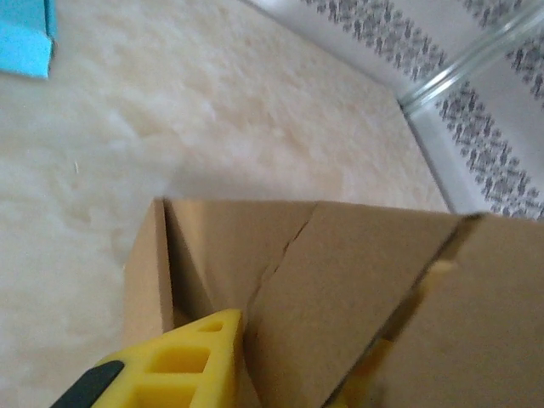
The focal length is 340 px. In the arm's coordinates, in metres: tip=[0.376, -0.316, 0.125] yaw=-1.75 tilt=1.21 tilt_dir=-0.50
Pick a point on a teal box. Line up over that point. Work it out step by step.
Teal box: at (27, 20)
Going straight down, the gripper lands at: (126, 379)
Gap right in the picture ≈ -0.109 m
Gap up in the picture ≈ 0.162 m
Picture right, in the arm's axes = (cos(yaw), sin(yaw)) = (cos(-1.75), sin(-1.75)) = (-0.178, -0.984)
Picture up, in the arm's axes = (-sin(yaw), cos(yaw)) = (0.984, -0.178)
Move = gap right × picture right + gap up × picture up = -0.109 × (-0.178, -0.984) + 0.162 × (0.984, -0.178) = (0.179, 0.078) m
Target = tip + move = (0.376, -0.316) + (0.179, 0.078) = (0.555, -0.238) m
Distance to move = √(0.179² + 0.078²) = 0.195 m
Lined up already (within 0.02 m)? 0.195 ≥ 0.02, so no
